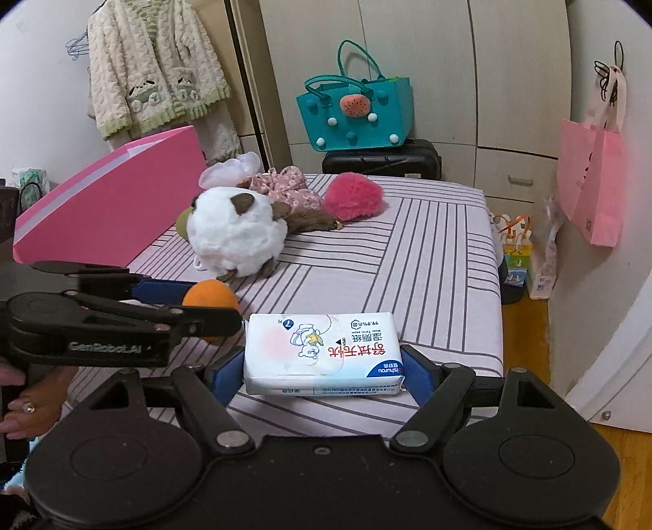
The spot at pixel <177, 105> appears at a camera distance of 89.8 centimeters.
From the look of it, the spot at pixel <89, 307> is 12.0 centimeters from the camera.
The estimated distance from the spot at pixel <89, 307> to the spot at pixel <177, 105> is 111.3 centimeters.
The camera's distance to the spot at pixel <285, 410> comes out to 15.7 centimeters.
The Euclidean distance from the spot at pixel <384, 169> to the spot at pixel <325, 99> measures 26.9 centimeters.
